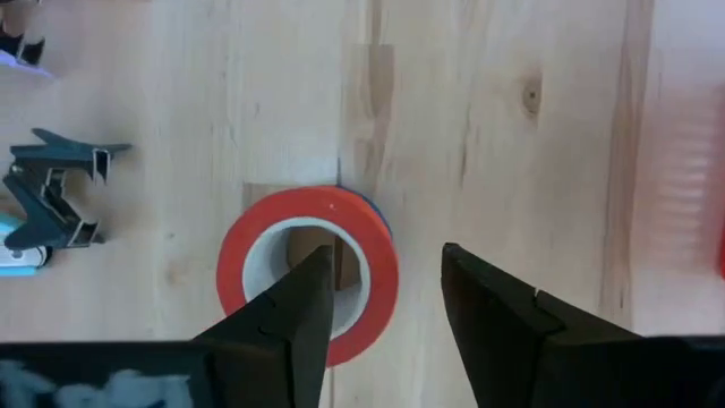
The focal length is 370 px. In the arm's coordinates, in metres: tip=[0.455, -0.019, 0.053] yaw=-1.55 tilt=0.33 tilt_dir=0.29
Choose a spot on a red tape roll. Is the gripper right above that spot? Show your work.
Red tape roll: at (331, 204)
Spot straight below the gripper: (395, 258)
Gap right in the image ≈ -0.021 m
Gap up in the image ≈ 0.017 m
Image right, in the arm's axes = (cos(yaw), sin(yaw)) = (cos(-1.55), sin(-1.55)) = (0.021, -1.000)
Image up, in the arm's axes = (-sin(yaw), cos(yaw)) = (1.000, 0.021)
Move = gap right * image right + gap up * image up = -0.021 * (0.021, -1.000) + 0.017 * (1.000, 0.021) = (0.017, 0.021) m
New position = tip + move = (0.455, -0.019) + (0.017, 0.021) = (0.472, 0.002) m
Length of the move = sqrt(0.017^2 + 0.021^2) = 0.027 m
Lined up (within 0.02 m)? 0.027 >= 0.02, so no
